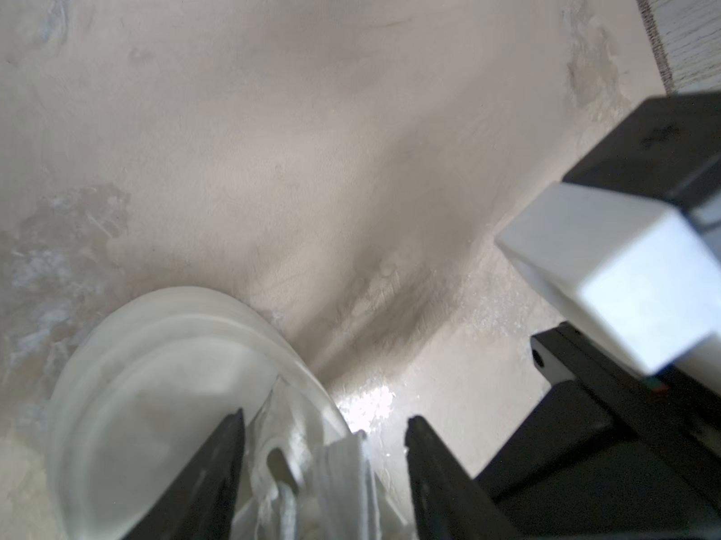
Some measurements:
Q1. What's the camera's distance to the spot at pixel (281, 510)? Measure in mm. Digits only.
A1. 95

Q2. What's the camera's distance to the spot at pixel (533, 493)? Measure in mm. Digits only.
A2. 103

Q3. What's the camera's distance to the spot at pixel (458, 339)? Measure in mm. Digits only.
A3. 212

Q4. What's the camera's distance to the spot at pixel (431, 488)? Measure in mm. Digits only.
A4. 78

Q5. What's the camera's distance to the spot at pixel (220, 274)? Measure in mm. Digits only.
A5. 138

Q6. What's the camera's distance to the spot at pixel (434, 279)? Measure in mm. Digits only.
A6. 202

